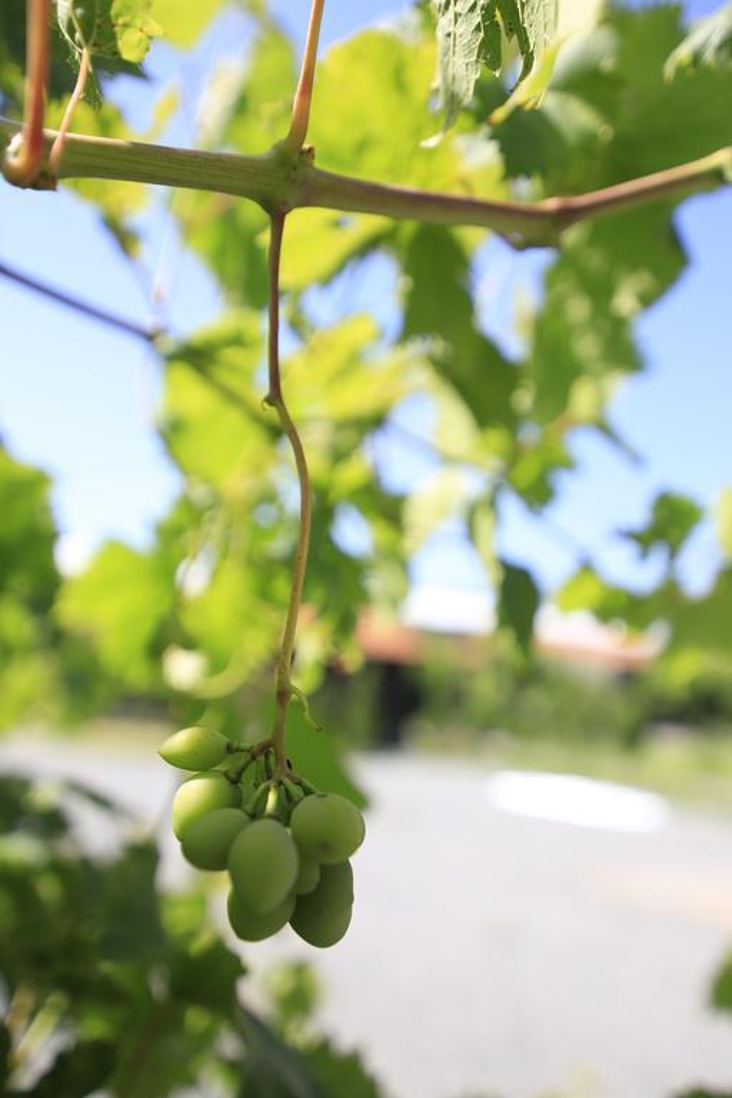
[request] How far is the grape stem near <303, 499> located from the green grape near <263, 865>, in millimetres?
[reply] 69 millimetres
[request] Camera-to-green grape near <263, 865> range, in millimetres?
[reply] 273 millimetres
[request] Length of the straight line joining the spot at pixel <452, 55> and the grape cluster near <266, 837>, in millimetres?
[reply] 155 millimetres
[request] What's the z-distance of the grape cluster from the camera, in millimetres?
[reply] 275 millimetres
